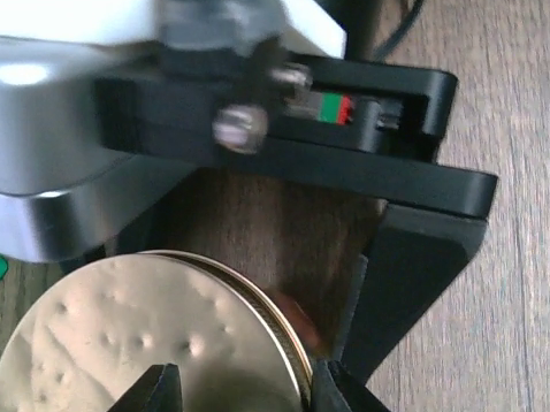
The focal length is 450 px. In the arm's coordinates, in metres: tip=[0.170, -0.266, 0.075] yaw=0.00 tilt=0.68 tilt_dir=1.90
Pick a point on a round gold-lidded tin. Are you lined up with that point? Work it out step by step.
Round gold-lidded tin: pixel (130, 313)
Spot straight below the gripper: (296, 361)
Error right in the image ≈ -0.029 m
Error up in the image ≈ 0.017 m
Image right, in the arm's axes = (cos(yaw), sin(yaw)) = (cos(0.00), sin(0.00)) = (1.000, 0.000)
Image up, in the arm's axes = (-sin(yaw), cos(yaw)) = (0.000, 1.000)
Move = error right · image right + error up · image up = -0.029 · (1.000, 0.000) + 0.017 · (0.000, 1.000) = (-0.029, 0.017) m
Target = tip + move = (0.170, -0.266) + (-0.029, 0.017) = (0.141, -0.249) m
Distance to move = √((-0.029)² + 0.017²) = 0.034 m
Lined up (within 0.02 m)? 0.034 ≥ 0.02, so no
